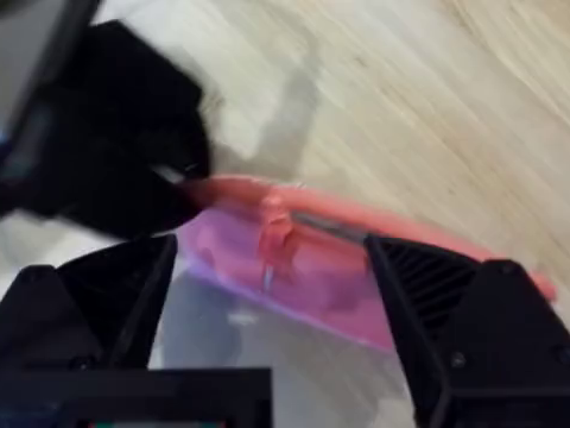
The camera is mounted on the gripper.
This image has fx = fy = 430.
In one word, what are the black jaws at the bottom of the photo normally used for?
Gripping
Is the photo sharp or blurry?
The photo is blurry, with soft edges on the objects.
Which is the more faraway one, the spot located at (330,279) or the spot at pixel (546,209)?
the spot at pixel (546,209)
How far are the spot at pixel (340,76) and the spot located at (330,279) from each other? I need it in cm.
roughly 17.6 centimeters
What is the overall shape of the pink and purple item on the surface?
It is long and narrow.
